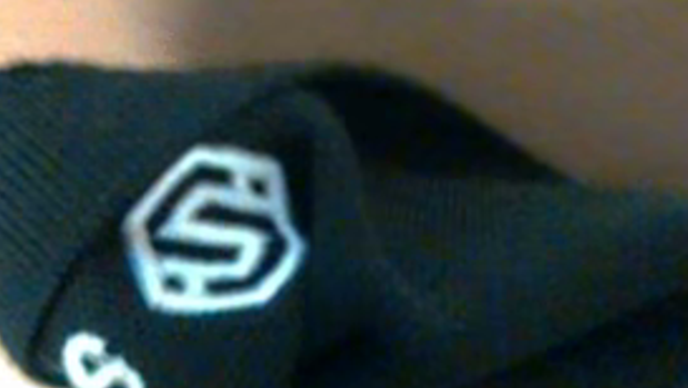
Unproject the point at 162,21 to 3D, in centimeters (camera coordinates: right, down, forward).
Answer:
(-2.8, -2.6, 12.1)

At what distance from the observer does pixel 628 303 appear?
0.376 feet

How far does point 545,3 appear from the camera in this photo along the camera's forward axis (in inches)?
4.60

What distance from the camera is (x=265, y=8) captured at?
120 millimetres

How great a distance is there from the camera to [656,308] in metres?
0.116

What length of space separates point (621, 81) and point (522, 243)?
0.085 ft

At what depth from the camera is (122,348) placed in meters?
0.073

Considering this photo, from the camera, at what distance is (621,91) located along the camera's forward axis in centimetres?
11.7

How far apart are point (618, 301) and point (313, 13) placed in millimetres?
57

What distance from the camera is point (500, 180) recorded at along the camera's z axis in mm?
117

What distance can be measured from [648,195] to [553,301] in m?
0.019

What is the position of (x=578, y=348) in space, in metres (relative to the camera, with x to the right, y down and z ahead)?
(0.031, 0.021, 0.117)

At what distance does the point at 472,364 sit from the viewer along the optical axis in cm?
11.5

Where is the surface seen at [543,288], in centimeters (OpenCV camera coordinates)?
(2.5, 1.2, 11.3)

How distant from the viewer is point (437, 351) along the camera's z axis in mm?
113
